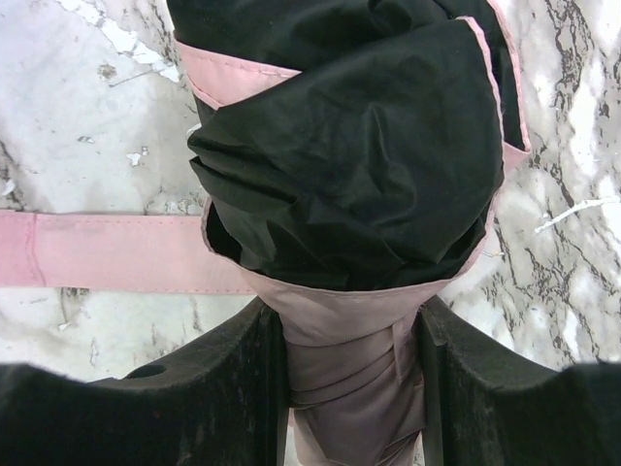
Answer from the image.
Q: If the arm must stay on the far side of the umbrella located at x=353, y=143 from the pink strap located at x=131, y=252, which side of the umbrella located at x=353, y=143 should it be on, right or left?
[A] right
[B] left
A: A
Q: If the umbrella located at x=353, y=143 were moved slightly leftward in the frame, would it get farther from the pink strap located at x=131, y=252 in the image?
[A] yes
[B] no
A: B
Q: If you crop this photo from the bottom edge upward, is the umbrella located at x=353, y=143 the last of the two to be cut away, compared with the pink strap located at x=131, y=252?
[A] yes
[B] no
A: A
